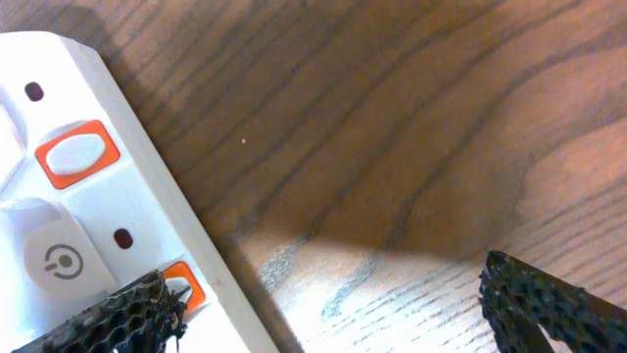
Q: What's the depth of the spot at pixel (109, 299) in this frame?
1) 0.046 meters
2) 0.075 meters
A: 2
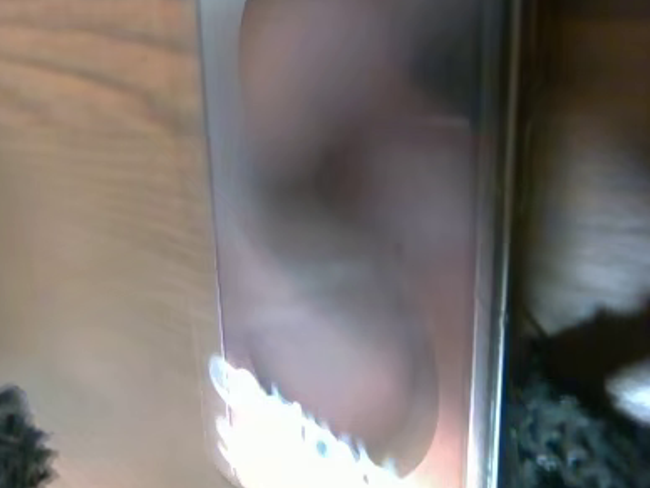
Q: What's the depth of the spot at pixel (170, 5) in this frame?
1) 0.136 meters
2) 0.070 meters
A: 1
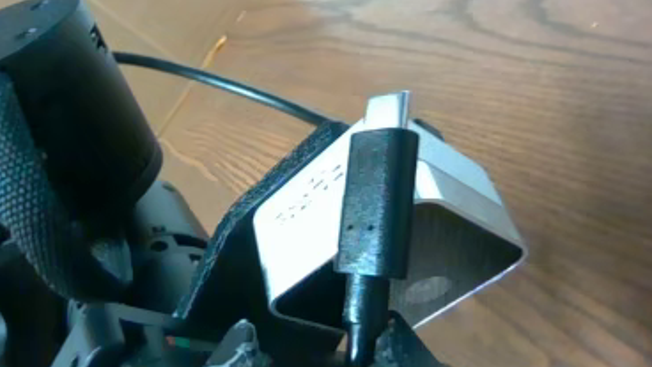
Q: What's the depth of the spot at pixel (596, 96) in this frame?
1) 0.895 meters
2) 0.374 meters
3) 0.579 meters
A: 2
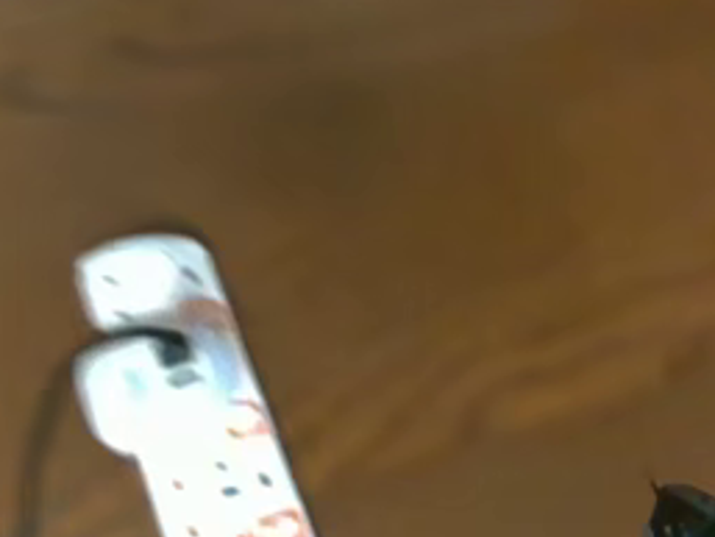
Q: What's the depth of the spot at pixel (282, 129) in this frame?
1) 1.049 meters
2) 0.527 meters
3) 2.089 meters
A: 2
